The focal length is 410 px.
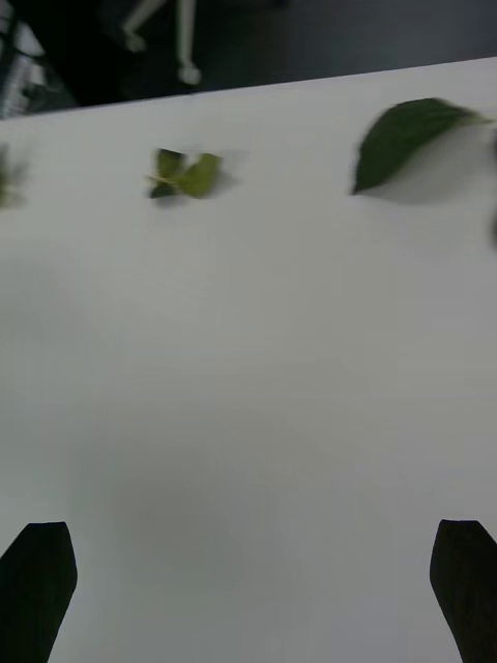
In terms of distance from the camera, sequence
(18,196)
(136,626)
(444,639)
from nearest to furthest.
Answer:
(444,639) → (136,626) → (18,196)

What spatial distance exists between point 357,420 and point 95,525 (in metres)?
0.299

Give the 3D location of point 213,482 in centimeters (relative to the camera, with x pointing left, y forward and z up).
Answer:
(2.7, 36.9, -13.6)

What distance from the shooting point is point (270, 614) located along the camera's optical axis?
0.325 metres

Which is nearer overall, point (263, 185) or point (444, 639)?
point (444, 639)

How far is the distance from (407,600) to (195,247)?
13.84 inches

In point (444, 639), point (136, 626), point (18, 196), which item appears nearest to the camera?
point (444, 639)

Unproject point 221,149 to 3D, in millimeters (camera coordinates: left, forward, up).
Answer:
(23, 428, 193)

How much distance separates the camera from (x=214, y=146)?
0.432 meters

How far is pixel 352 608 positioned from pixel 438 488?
111mm

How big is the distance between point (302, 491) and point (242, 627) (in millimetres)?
125

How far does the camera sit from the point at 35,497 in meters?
0.475

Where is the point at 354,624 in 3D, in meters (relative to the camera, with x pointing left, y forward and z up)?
(-0.082, 0.296, -0.214)

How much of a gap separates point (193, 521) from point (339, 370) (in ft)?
0.634

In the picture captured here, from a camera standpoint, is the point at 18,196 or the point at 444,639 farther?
the point at 18,196

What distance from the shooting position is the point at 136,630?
381mm

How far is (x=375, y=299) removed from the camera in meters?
0.327

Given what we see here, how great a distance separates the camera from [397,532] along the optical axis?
292 millimetres

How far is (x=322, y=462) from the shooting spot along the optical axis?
326mm

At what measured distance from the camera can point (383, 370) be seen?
0.315m

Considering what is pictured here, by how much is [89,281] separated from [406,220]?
0.359 meters

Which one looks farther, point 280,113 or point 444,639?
point 280,113

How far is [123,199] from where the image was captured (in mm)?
486
